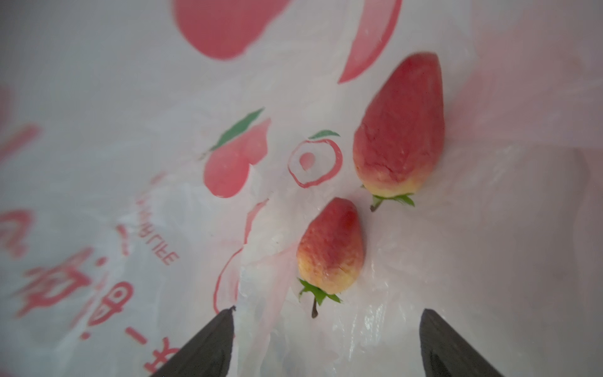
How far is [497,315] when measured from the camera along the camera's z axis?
114 mm

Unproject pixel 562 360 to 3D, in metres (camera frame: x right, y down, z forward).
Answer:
(0.113, 0.071, 0.095)

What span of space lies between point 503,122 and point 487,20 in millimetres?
55

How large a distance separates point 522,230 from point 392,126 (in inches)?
3.25

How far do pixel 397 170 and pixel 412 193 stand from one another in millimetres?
22

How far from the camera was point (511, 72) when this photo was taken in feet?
0.36

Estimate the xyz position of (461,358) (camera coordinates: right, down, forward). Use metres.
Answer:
(0.046, 0.048, 0.065)

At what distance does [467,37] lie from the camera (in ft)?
0.41

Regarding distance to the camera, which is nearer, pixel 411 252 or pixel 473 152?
pixel 473 152

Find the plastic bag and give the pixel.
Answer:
(130, 163)

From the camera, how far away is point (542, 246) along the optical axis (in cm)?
10.2

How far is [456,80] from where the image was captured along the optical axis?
12.9 cm

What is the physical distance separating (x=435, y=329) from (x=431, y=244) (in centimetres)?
6.9

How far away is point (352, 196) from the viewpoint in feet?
0.61

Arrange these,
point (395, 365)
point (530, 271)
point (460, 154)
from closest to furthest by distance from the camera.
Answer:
point (530, 271) → point (460, 154) → point (395, 365)

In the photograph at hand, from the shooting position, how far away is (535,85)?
0.344ft

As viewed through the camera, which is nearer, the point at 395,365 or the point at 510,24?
the point at 510,24

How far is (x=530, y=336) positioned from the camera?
104 millimetres
